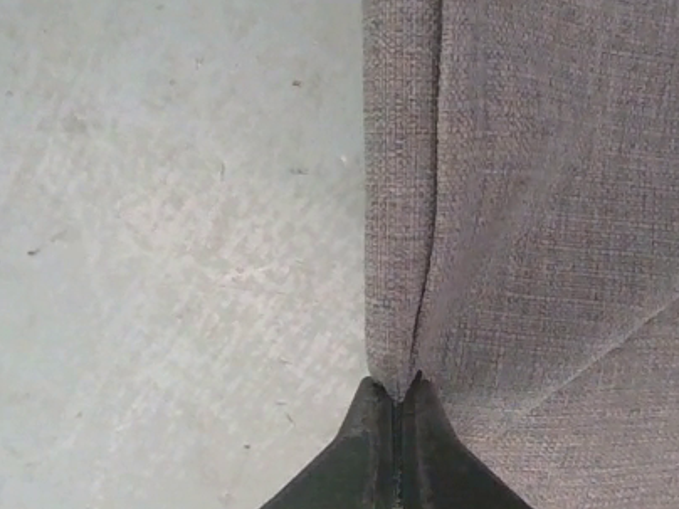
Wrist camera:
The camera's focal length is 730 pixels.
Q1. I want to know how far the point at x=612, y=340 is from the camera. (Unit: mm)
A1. The camera is 173 millimetres from the point at x=612, y=340.

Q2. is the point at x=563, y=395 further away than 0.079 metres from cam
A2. yes

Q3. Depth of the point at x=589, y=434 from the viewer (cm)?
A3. It's 18.2 centimetres away.

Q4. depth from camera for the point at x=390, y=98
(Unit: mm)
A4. It's roughly 158 millimetres from the lens.

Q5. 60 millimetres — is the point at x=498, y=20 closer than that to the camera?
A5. no

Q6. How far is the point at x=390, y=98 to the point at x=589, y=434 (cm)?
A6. Best guess: 10.0 centimetres.

